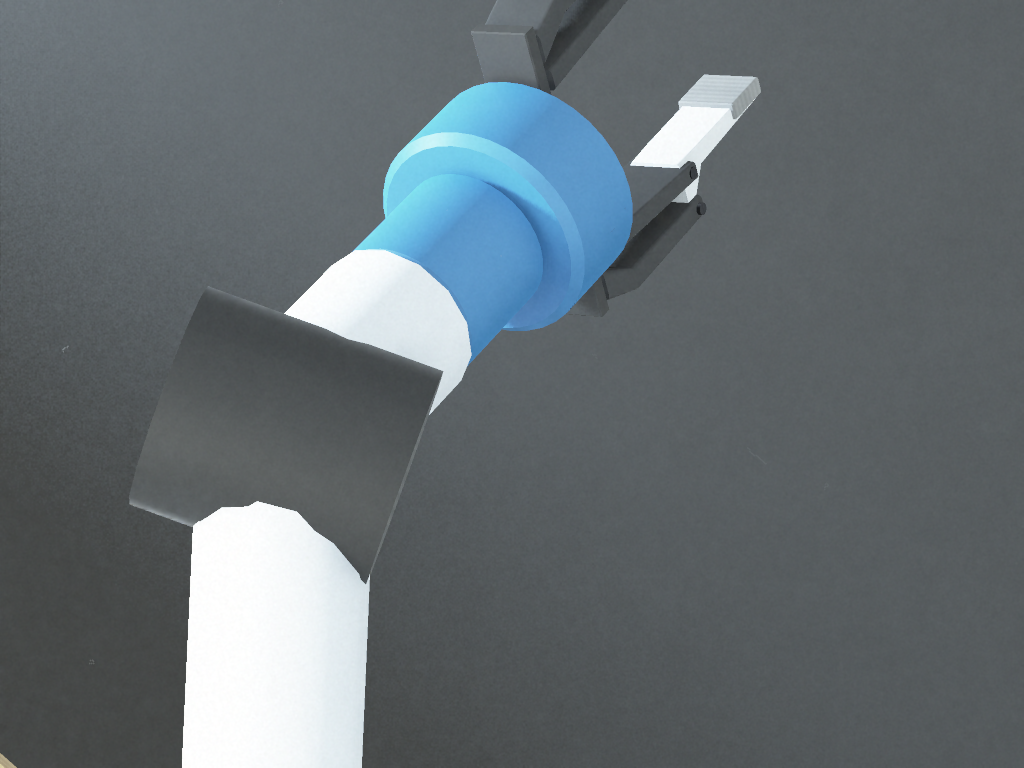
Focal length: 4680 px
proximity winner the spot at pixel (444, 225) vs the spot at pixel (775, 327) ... The spot at pixel (444, 225)
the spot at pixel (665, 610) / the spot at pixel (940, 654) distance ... 0.15 metres
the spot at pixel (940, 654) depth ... 2.51 metres
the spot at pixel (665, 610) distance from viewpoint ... 2.50 metres
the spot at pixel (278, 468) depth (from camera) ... 1.47 metres
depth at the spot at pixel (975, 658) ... 2.51 metres
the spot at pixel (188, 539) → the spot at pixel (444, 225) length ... 0.98 metres
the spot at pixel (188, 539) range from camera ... 2.50 metres
